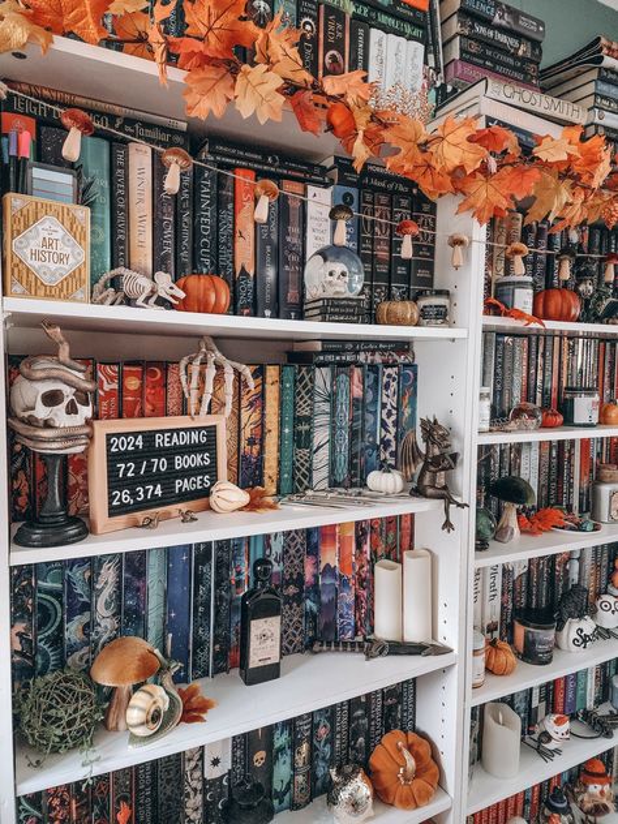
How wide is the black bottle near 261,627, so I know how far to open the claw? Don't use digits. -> Six centimetres
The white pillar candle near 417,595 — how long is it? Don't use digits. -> Fifteen centimetres
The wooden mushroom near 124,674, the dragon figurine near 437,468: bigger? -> The dragon figurine
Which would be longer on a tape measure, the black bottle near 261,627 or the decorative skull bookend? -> The decorative skull bookend
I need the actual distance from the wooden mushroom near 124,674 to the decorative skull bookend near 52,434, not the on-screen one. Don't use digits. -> Thirty-three centimetres
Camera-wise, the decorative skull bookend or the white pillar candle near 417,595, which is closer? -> The decorative skull bookend
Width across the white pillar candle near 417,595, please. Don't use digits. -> Five centimetres
